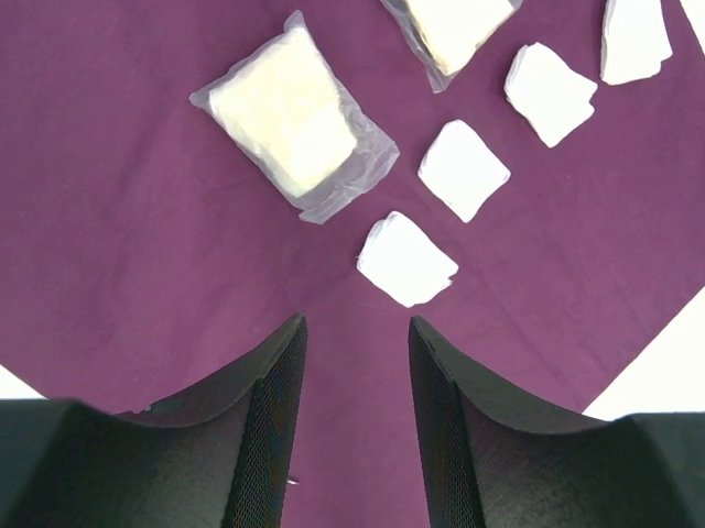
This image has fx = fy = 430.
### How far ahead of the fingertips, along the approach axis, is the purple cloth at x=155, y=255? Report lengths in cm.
Roughly 12.3 centimetres

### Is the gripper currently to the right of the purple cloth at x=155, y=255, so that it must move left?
Yep

